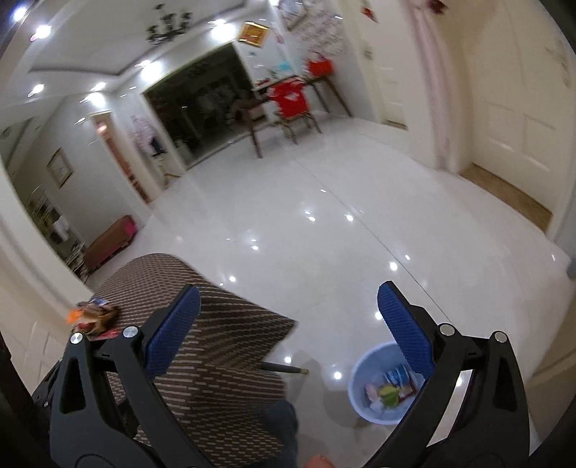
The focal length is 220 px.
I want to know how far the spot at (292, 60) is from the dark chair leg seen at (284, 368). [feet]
14.6 feet
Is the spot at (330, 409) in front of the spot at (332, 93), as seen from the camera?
yes
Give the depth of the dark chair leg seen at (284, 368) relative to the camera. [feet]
2.1 feet
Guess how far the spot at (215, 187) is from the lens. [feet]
8.8 feet
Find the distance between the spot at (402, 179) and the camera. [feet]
4.6 feet
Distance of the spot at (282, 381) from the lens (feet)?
0.9 feet
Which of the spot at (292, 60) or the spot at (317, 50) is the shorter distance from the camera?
the spot at (317, 50)
